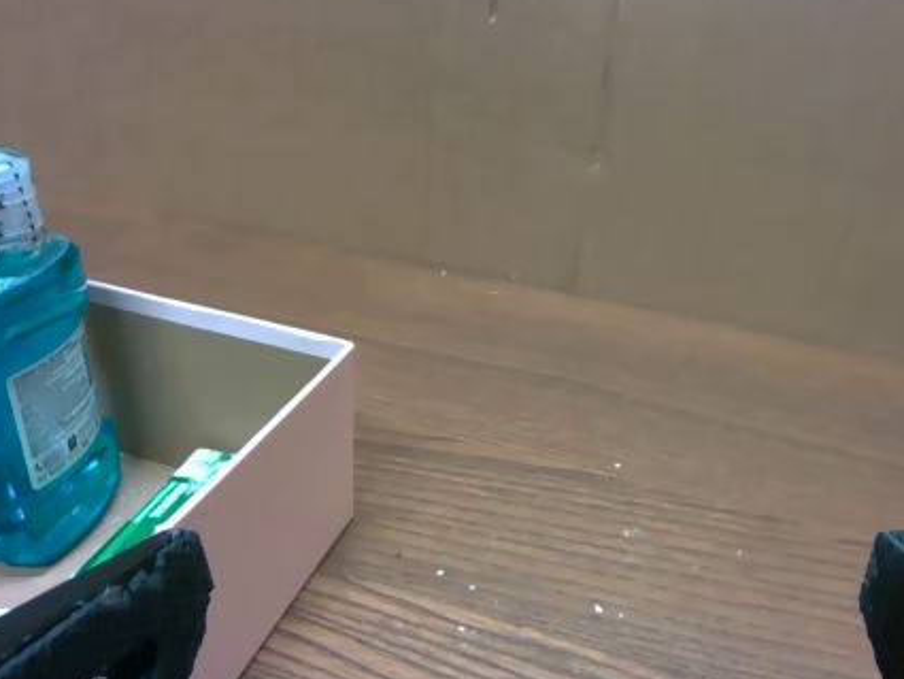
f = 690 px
Q: how much distance between gripper fingers and the bottle at pixel (1, 309)
A) 255 mm
B) 776 mm
C) 445 mm
D) 146 mm
A: A
